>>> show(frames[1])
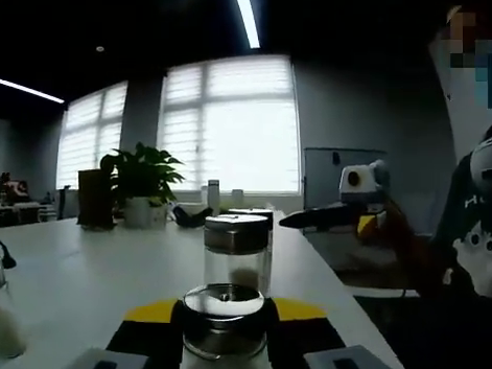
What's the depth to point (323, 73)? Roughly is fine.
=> 2.3 m
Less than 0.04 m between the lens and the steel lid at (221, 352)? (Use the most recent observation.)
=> nope
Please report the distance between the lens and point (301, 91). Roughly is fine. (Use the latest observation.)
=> 2.4 m
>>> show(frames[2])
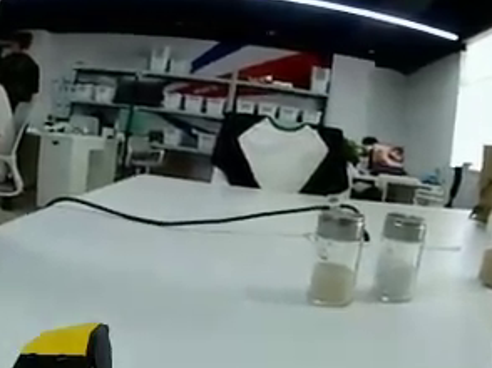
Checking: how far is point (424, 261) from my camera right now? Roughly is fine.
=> 0.5 m
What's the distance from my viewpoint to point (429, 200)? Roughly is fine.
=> 2.3 m
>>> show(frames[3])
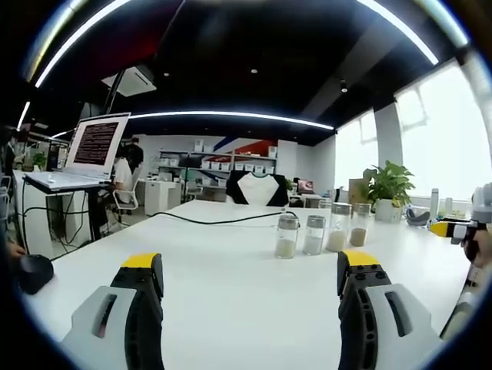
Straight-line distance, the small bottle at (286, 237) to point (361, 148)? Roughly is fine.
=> 3.5 m
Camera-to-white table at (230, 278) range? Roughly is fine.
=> 0.2 m
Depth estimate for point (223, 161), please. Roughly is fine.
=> 5.1 m
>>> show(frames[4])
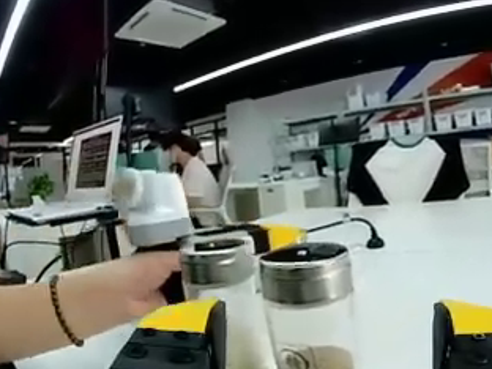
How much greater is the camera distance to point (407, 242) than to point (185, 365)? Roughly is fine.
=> 0.5 m
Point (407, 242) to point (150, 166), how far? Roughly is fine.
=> 1.8 m
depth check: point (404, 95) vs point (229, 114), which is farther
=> point (229, 114)
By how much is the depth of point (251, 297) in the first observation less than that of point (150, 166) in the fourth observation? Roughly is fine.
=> 2.0 m
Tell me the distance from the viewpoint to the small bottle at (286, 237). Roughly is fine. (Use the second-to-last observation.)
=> 0.3 m
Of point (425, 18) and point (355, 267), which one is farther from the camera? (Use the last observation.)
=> point (425, 18)
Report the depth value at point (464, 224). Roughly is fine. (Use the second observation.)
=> 0.8 m
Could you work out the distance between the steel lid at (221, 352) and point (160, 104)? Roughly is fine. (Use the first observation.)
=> 3.0 m
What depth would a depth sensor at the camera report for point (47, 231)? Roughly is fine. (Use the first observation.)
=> 0.6 m
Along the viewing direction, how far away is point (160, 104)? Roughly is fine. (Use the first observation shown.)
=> 2.7 m
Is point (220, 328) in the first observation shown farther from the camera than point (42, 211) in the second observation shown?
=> nope
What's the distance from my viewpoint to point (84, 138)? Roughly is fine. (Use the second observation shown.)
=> 3.2 m
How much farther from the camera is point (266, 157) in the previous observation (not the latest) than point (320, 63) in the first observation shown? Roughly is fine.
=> 2.7 m
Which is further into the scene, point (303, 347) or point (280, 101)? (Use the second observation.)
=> point (280, 101)
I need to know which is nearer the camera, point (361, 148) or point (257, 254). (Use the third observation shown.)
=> point (257, 254)
